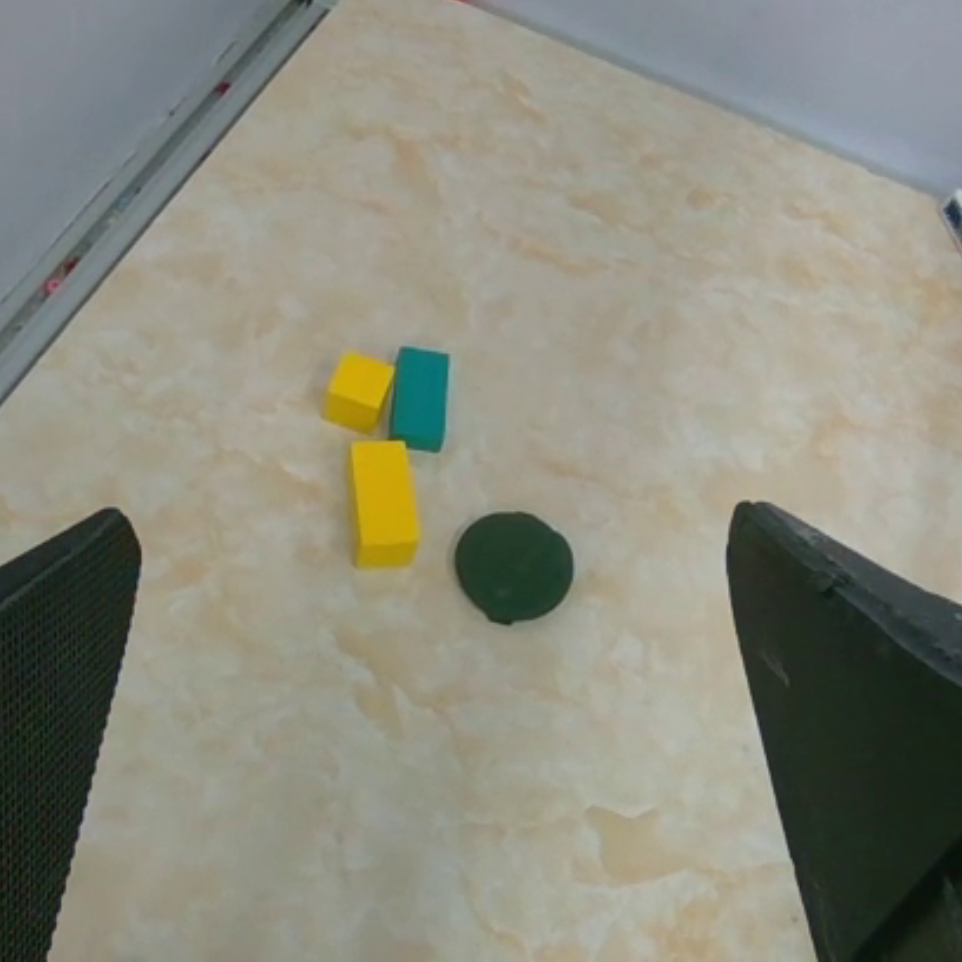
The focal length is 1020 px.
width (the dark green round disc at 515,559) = 5 cm
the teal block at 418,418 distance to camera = 48 cm
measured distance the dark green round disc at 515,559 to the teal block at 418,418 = 8 cm
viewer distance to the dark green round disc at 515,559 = 45 cm
